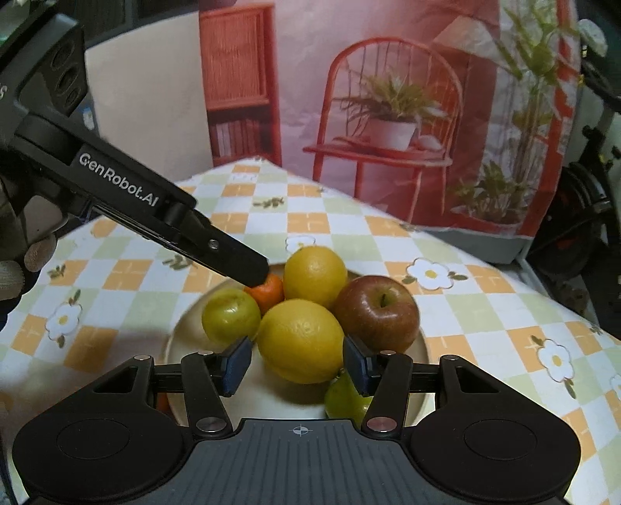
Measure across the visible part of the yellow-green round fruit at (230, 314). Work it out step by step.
Physical span ≈ 4.6 cm
Opposite edges: (201, 323), (258, 307)
Span in pixels = √((258 − 201)² + (323 − 307)²) = 59 px
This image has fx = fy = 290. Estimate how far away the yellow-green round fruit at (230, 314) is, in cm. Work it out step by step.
Depth = focal length × physical span / span in pixels = 290 × 4.6 / 59 = 22.6 cm
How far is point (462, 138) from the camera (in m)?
0.710
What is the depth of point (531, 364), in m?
0.199
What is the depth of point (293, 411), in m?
0.185
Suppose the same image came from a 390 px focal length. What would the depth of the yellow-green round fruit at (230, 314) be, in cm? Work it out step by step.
Depth = focal length × physical span / span in pixels = 390 × 4.6 / 59 = 30.4 cm
